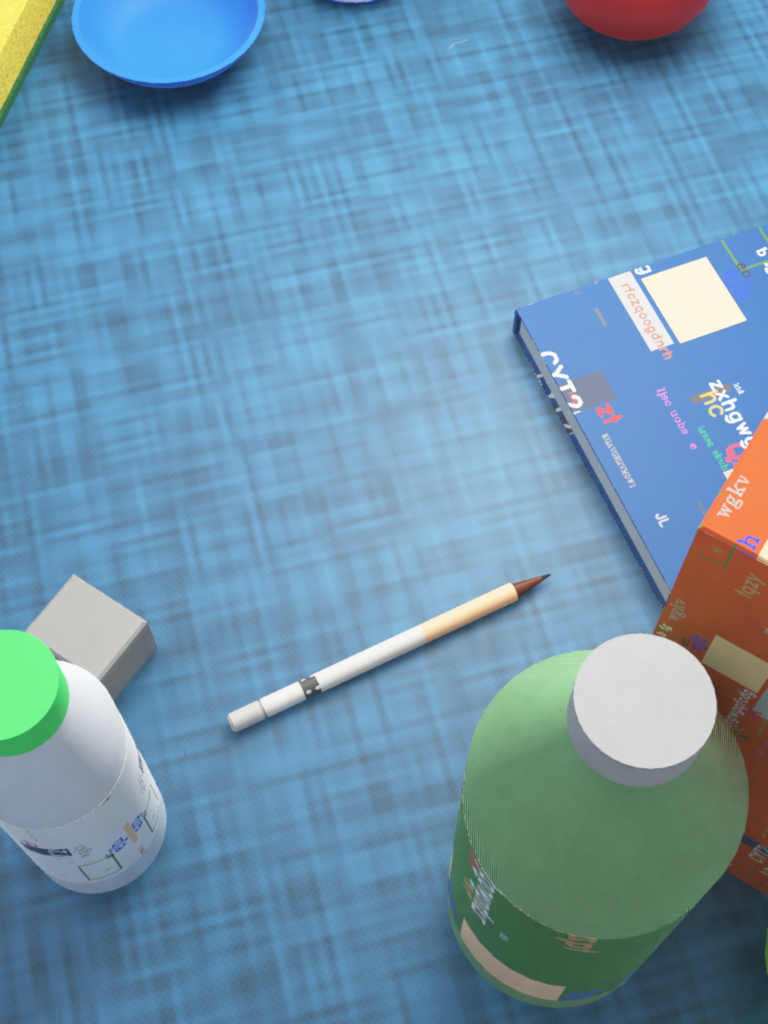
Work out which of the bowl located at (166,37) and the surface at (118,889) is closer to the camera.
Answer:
the surface at (118,889)
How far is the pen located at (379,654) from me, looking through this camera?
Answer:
about 490 mm
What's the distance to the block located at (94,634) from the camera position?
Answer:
about 475 mm
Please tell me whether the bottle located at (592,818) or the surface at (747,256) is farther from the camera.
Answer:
the surface at (747,256)
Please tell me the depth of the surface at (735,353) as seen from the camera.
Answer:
about 538 mm
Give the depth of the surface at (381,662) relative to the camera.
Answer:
about 491 mm
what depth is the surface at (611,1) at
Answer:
about 598 mm
